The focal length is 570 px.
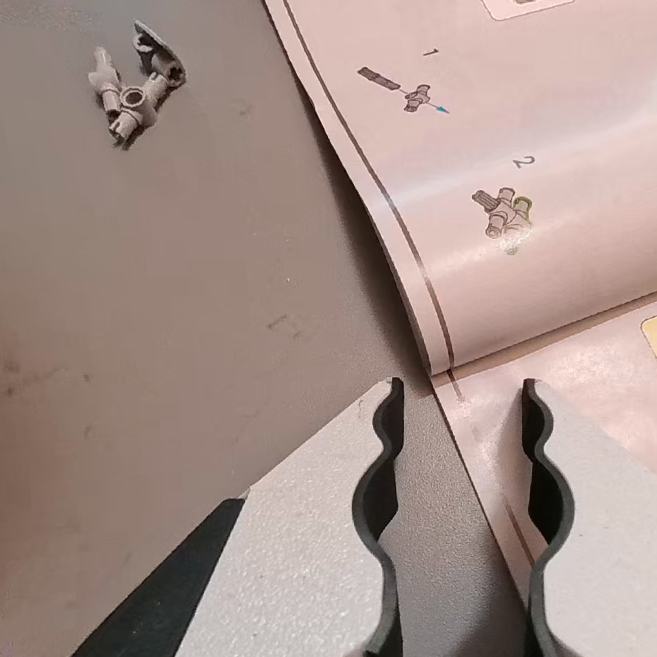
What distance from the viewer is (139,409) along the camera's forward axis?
16.6cm

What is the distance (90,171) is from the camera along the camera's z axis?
205 millimetres

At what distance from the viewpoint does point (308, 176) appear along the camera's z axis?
0.630ft

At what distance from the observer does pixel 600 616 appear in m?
0.06

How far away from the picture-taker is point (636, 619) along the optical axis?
0.06 meters

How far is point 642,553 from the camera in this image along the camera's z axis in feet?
0.23

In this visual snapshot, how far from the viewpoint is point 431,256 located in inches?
5.58

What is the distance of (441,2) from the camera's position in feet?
0.70
